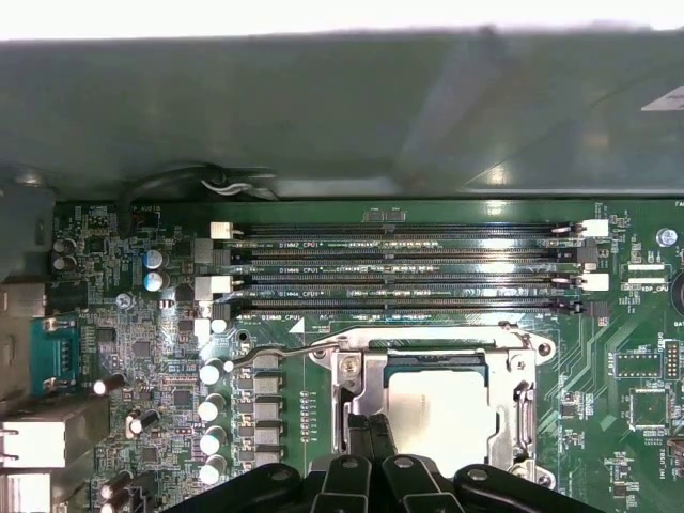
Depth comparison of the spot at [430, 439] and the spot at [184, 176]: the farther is the spot at [430, 439].
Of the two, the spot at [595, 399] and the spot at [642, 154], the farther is the spot at [595, 399].
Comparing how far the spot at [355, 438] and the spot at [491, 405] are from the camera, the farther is the spot at [491, 405].
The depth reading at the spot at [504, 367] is 170 mm.
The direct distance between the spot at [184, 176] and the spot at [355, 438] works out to 101 mm.
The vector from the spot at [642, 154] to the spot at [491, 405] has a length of 106 mm.
